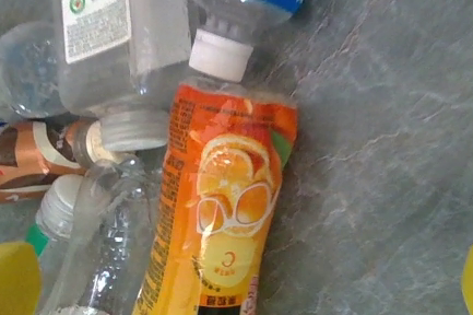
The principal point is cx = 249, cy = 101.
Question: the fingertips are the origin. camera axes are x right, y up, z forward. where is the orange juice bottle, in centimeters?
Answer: (-0.8, 2.2, 9.4)

